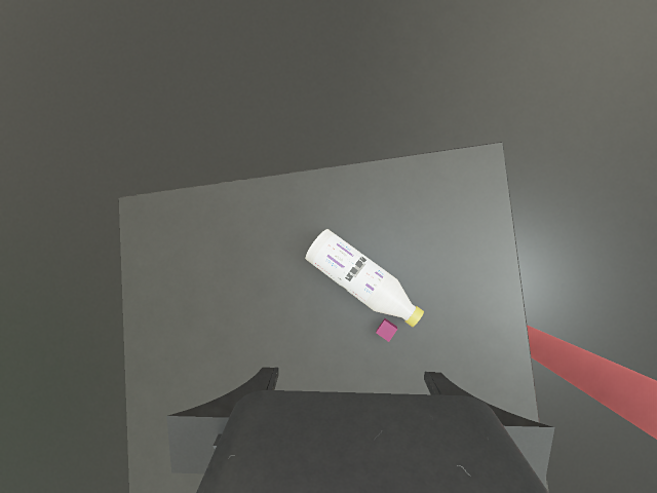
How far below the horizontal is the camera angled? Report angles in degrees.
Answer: ~79 degrees
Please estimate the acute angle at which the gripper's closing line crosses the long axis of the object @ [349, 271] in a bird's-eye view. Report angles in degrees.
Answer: ~35 degrees
